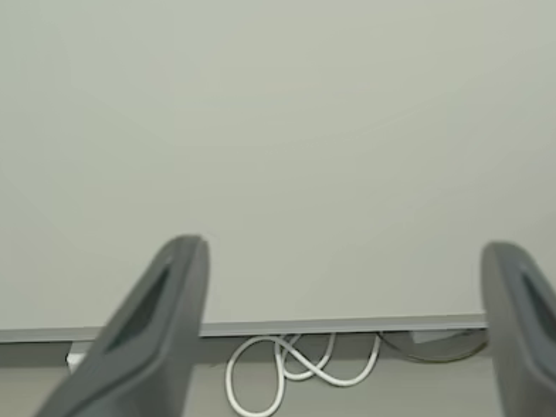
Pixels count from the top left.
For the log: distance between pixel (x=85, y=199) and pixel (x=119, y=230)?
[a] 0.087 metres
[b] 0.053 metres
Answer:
b
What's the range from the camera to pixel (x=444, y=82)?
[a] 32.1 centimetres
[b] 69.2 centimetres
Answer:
b
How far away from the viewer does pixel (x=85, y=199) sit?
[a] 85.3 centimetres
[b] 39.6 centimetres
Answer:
a
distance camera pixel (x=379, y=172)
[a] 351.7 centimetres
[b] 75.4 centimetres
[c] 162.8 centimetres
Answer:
b
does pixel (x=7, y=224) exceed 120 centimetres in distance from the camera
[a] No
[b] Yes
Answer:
a
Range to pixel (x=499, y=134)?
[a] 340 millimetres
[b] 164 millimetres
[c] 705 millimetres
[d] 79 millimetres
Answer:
c
